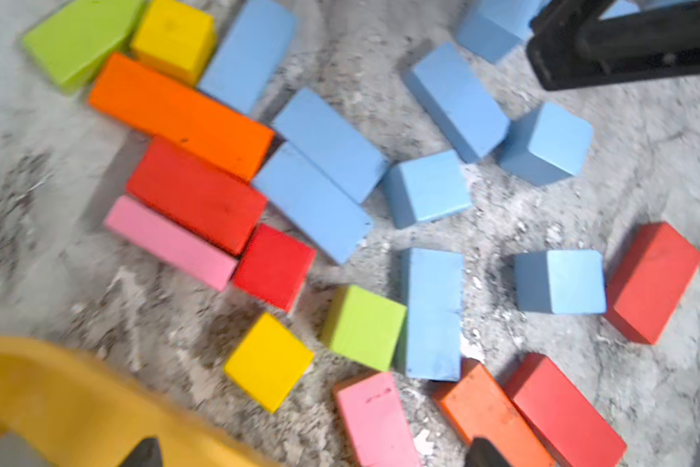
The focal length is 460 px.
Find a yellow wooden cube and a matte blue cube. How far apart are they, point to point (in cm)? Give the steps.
Yellow wooden cube: pixel (271, 357), depth ~ 20.2 cm
Matte blue cube: pixel (548, 144), depth ~ 23.9 cm
Gap in the image plane ~ 16.6 cm
Depth gap = 23.9 - 20.2 = 3.7 cm
Distance = sqrt(gap in the image plane**2 + depth gap**2) = sqrt(16.6**2 + 3.7**2) = 17.0 cm
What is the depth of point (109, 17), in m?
0.229
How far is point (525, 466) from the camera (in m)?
0.226
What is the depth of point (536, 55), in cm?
13.1
